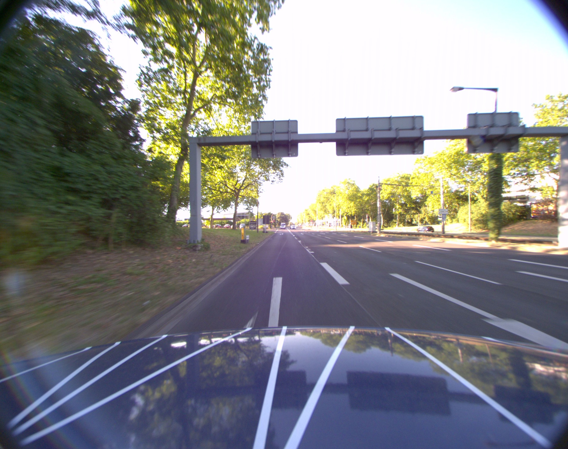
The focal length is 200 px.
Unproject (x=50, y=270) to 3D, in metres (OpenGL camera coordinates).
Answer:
(-5.37, -1.00, -4.56)

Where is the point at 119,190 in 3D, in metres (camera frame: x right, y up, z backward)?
(-5.66, 1.23, -6.83)

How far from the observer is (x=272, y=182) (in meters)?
28.5

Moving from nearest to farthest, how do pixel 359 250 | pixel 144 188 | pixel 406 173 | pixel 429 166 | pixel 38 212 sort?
pixel 38 212
pixel 144 188
pixel 359 250
pixel 429 166
pixel 406 173

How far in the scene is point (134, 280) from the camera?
534 cm

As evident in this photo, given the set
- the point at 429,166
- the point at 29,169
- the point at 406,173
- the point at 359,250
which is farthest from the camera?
the point at 406,173

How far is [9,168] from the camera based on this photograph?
5.06 m

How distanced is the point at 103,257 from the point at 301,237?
1809 cm

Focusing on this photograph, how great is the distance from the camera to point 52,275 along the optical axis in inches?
178

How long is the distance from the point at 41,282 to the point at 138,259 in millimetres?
2800

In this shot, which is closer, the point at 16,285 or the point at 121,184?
the point at 16,285

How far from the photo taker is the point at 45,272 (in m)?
4.53

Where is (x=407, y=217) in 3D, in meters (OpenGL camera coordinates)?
(45.82, 3.45, -74.86)

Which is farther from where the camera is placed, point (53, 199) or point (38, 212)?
point (53, 199)

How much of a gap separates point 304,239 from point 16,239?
18.1m

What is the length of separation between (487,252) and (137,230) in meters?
15.6

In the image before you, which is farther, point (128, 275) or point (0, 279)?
point (128, 275)

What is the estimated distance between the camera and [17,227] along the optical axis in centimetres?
429

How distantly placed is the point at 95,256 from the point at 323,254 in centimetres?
859

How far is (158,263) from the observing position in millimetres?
7126

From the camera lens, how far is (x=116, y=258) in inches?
254

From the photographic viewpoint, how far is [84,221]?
232 inches

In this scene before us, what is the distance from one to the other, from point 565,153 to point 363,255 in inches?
421
